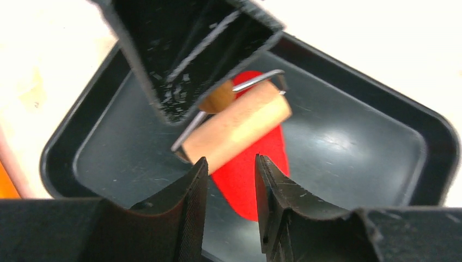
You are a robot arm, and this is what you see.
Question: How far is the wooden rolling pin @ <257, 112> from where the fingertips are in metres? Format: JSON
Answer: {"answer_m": 0.063}

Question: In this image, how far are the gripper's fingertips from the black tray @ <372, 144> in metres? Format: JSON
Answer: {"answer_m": 0.173}

